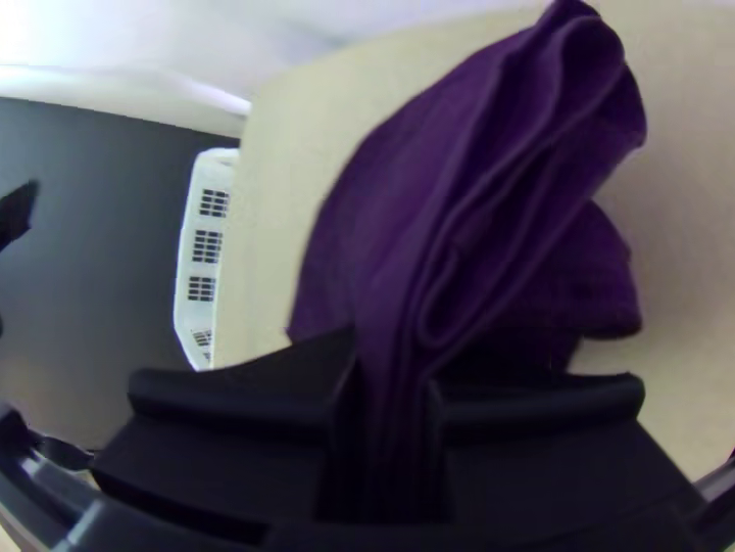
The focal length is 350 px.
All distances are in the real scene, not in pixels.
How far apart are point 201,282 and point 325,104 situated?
32.37 inches

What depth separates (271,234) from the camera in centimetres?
48.4

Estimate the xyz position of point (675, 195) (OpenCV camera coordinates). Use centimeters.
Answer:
(17.3, -3.9, 13.6)

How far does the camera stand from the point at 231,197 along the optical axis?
0.628 meters

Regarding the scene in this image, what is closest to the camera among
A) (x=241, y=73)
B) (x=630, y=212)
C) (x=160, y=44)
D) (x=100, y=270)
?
(x=630, y=212)

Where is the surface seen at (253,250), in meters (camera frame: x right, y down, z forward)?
(-0.179, -0.036, 0.532)

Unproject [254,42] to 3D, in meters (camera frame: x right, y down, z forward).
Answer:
(-0.224, -0.433, 0.532)

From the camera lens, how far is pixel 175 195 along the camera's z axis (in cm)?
137.9

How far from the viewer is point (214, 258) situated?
3.405 ft

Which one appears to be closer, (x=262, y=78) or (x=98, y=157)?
(x=262, y=78)

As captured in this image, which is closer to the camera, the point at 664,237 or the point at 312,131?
the point at 664,237

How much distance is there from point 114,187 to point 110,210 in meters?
0.098

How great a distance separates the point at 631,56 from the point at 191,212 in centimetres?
107.6

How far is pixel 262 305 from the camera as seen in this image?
501 millimetres

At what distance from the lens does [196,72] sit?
68.2cm

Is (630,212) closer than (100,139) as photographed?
Yes

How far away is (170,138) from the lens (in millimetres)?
1288

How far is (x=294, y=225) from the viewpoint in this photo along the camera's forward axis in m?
0.434

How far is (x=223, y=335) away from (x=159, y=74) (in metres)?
0.679

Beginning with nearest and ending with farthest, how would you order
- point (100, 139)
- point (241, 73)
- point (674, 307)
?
point (674, 307)
point (241, 73)
point (100, 139)

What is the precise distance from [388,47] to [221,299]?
54.6 centimetres

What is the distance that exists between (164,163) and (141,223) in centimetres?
28.5

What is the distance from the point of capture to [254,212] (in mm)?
534
